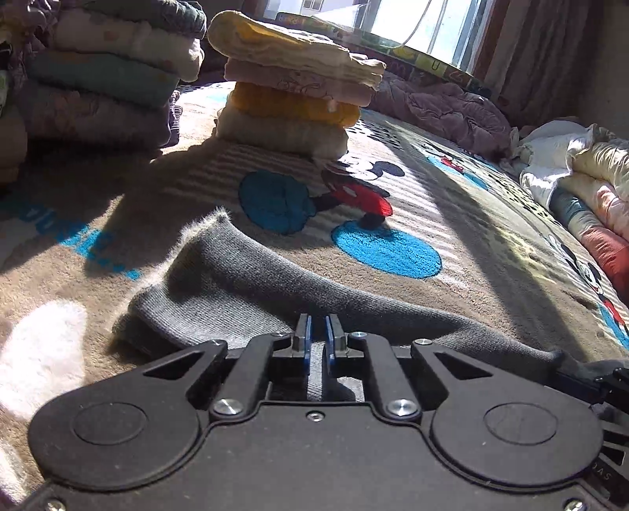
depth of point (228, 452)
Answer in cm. Roughly 4.6cm from the viewpoint.
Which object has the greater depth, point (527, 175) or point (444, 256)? Point (527, 175) is farther.
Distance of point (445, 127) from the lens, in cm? I'd say 128.1cm.
